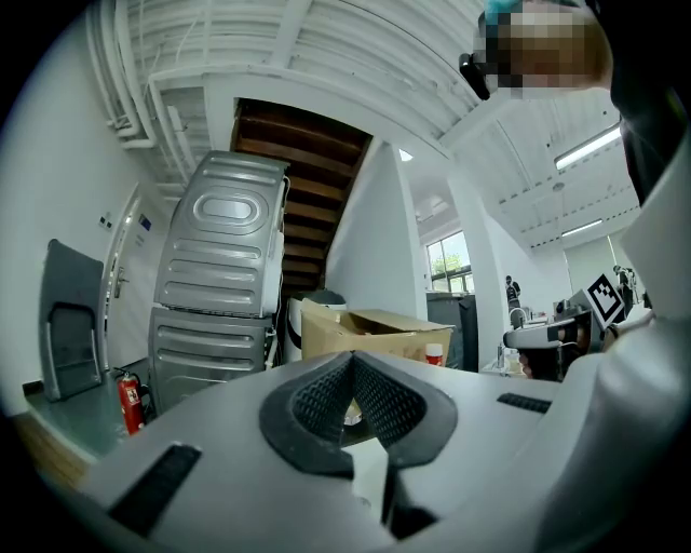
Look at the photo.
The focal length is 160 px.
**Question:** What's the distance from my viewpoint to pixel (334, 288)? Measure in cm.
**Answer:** 215.5 cm.

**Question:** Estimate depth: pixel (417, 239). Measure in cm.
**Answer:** 101.9 cm.

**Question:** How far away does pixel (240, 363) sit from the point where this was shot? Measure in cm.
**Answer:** 52.1 cm.

